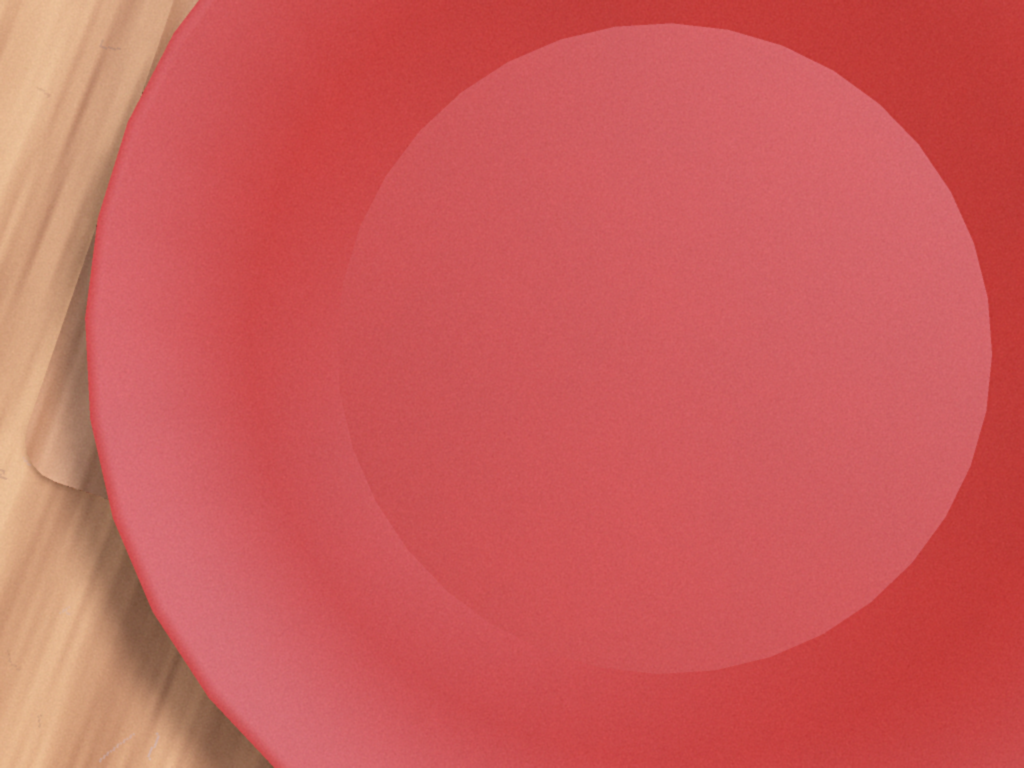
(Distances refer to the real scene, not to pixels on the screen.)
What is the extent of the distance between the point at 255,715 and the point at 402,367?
8.1 centimetres

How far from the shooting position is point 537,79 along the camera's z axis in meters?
0.89

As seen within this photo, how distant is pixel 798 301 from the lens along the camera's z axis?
0.88 metres

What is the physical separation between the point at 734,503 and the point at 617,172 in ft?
0.24

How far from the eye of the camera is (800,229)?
88.2cm

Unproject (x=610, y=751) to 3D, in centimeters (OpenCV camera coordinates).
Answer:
(2.0, 7.5, 86.4)

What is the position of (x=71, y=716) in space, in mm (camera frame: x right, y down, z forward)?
(-92, 69, 876)

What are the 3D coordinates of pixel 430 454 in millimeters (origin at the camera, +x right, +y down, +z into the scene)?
(-17, 15, 876)

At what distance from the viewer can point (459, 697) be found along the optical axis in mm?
865

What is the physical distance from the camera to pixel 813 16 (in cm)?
88.4

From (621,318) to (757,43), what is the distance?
6.5 cm

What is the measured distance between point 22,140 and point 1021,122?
0.21 m

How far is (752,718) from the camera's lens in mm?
867

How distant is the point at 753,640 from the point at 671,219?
3.53 inches

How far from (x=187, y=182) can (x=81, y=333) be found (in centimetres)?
4.2

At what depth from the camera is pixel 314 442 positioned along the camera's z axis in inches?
34.40

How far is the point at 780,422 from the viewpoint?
877 mm

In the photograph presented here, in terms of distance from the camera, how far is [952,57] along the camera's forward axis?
88.0 cm
